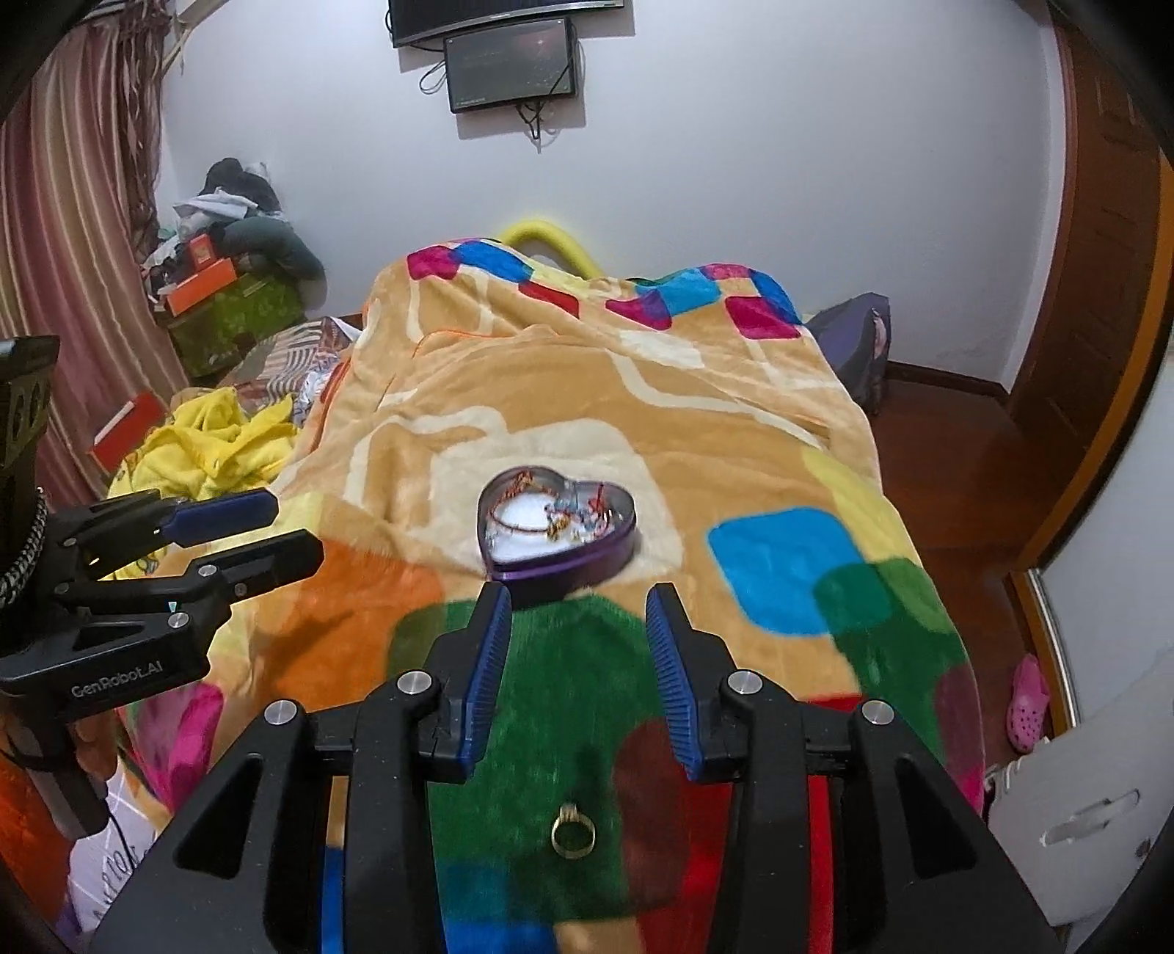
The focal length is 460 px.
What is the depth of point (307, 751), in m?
0.060
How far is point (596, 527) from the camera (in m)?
0.270
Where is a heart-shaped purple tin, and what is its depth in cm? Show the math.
Location: (552, 534)
Endpoints: (478, 539), (635, 528)
Apparent size = sqrt((635 - 478)**2 + (539 - 528)**2) = 157 px
Actual size ~ 9.2 cm
Depth = focal length * actual size / apparent size = 460 * 9.2 / 157 = 27.0 cm
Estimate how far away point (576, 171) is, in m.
1.190
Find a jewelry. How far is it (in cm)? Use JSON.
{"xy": [569, 816], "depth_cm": 16.3}
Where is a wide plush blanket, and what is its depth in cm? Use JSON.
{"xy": [687, 389], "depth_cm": 40.7}
